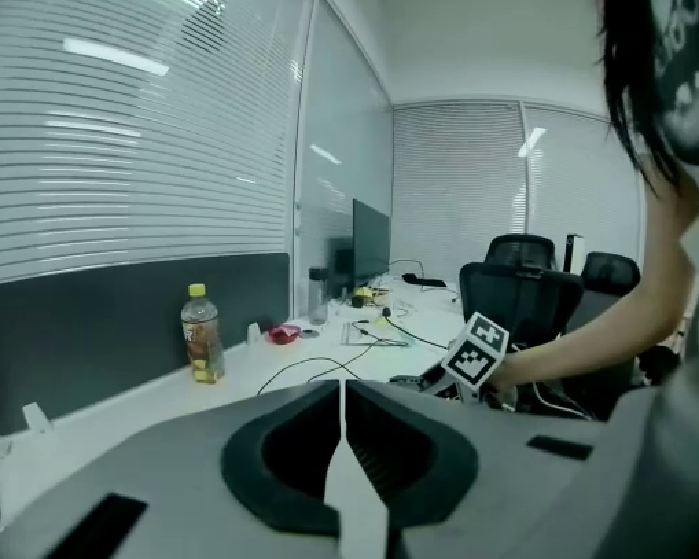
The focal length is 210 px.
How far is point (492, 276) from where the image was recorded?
29.94 inches

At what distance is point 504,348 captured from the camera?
0.805 feet

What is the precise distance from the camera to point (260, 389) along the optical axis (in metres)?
0.372

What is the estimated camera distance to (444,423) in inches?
2.50

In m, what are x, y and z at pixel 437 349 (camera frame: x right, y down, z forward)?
(0.263, 0.209, 0.579)

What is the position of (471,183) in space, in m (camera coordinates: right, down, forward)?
(1.021, -0.792, 1.498)

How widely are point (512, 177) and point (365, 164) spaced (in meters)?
1.234

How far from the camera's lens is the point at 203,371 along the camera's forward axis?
342mm

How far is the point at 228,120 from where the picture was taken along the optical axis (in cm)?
41.6

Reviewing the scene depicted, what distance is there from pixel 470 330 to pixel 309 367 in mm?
363

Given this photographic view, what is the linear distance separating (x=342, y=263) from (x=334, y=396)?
3.265ft

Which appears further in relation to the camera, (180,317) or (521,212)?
(521,212)

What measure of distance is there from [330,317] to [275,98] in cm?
81.7

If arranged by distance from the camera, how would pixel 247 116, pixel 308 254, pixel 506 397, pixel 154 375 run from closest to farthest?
pixel 506 397 < pixel 154 375 < pixel 247 116 < pixel 308 254

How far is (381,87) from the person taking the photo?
4.359 feet

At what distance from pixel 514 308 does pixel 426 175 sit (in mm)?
1379

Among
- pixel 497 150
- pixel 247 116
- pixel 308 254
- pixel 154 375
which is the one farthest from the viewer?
pixel 497 150

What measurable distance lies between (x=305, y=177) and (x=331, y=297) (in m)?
0.557

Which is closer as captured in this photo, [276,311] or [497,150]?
[276,311]

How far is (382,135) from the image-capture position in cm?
142.9

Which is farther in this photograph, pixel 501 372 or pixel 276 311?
pixel 276 311

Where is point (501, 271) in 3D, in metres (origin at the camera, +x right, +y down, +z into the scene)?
(0.603, -0.031, 0.722)

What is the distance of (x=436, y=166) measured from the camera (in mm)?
1596
